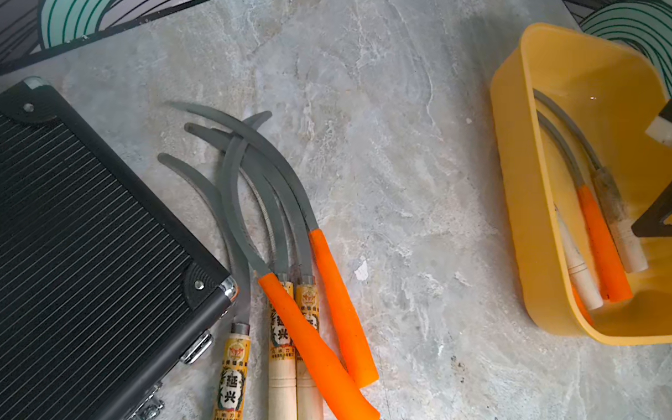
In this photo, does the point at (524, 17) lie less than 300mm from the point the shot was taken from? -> no
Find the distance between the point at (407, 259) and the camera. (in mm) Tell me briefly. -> 400mm or so.
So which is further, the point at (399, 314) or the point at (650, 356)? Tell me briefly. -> The point at (650, 356) is the farther one.
